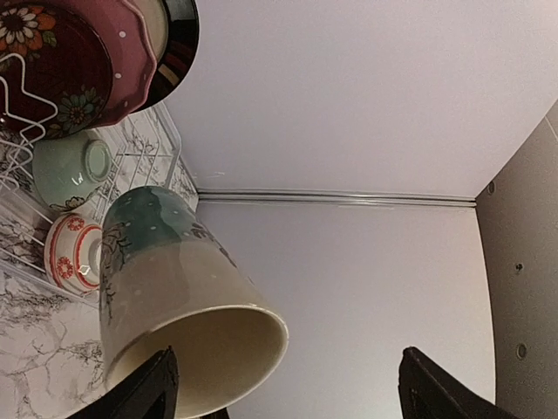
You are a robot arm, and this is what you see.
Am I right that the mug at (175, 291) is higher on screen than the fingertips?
yes
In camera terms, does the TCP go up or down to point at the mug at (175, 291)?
up
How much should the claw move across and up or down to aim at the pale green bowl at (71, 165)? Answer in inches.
left: 9.5, up: 1.0
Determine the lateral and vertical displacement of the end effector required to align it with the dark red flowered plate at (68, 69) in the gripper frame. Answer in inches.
left: 8.1, up: 5.0
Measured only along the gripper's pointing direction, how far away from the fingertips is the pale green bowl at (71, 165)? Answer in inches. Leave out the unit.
8.0
